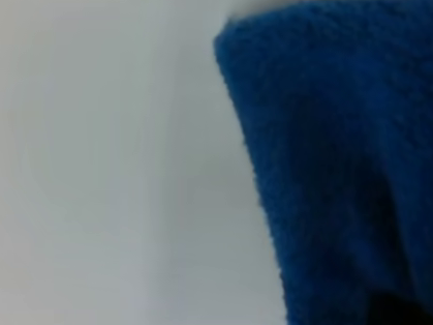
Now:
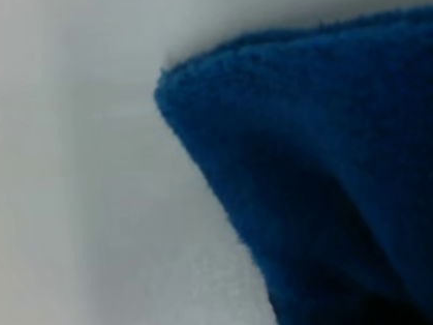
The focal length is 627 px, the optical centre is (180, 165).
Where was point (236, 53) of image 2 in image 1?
moved
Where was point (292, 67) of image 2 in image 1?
moved
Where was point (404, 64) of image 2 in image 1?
moved
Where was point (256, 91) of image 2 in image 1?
moved
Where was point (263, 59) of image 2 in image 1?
moved
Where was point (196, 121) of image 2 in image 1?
moved
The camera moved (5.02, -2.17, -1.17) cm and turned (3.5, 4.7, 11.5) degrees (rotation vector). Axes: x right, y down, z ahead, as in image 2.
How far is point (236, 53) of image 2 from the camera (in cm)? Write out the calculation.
Same point in image 1: it moved, so can't triangulate
Estimated depth ≈ 11.5 cm
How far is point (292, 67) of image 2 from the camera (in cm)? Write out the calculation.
Same point in image 1: it moved, so can't triangulate
Estimated depth ≈ 11.4 cm
